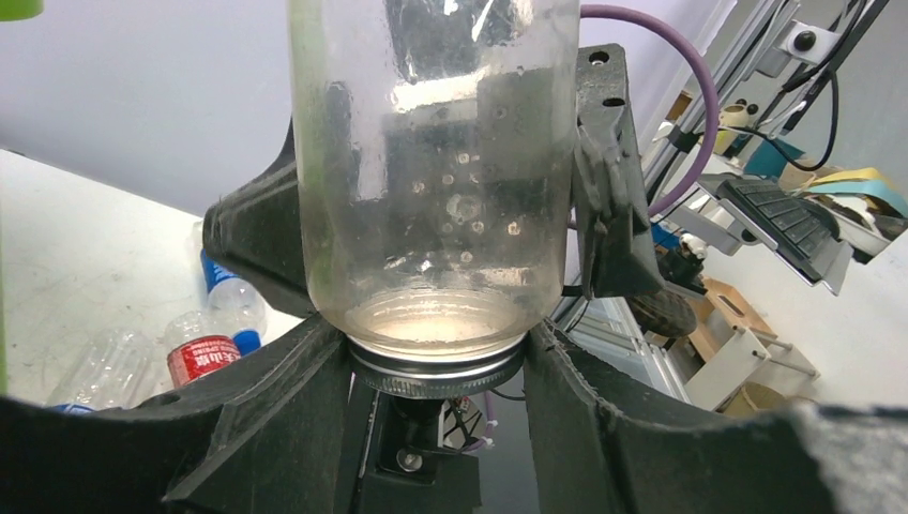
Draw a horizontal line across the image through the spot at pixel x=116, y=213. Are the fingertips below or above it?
below
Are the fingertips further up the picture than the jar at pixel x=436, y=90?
no
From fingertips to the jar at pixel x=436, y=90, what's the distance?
3.2 inches
